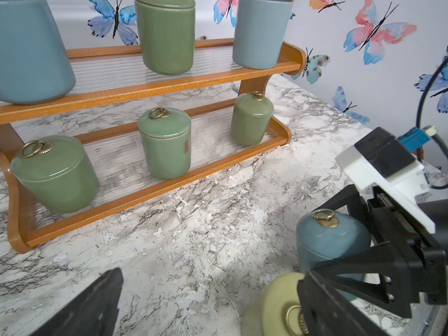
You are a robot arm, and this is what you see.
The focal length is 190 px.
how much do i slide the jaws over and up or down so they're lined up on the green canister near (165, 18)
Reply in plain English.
Needs 5.0 cm to the left and 13.8 cm up to point at the green canister near (165, 18).
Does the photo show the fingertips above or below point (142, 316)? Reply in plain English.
In the photo, the fingertips are above point (142, 316).
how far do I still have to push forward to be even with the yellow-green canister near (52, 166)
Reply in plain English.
13.7 cm in the pointing direction.
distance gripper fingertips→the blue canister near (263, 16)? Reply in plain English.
Roughly 31.5 cm.
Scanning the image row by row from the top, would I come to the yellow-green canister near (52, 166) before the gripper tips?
Yes.
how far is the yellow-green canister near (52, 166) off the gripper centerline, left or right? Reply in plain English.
Just about 18.3 cm to the left.
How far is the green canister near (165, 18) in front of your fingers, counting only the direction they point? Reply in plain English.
20.8 cm.
